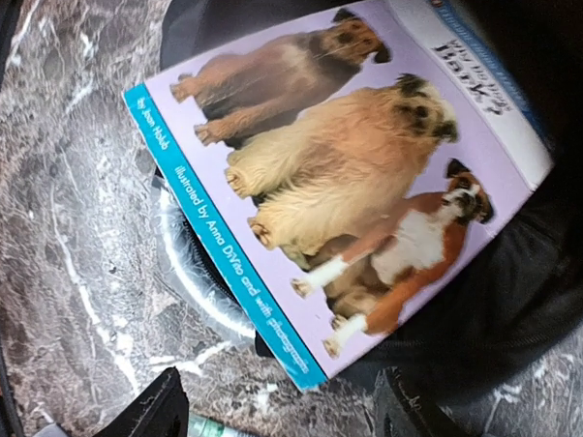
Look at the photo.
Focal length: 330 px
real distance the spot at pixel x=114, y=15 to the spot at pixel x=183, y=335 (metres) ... 0.245
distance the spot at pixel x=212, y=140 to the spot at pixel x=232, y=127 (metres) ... 0.011
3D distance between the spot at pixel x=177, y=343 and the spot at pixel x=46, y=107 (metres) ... 0.187
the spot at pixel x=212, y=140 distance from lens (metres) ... 0.132
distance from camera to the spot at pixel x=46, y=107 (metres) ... 0.184
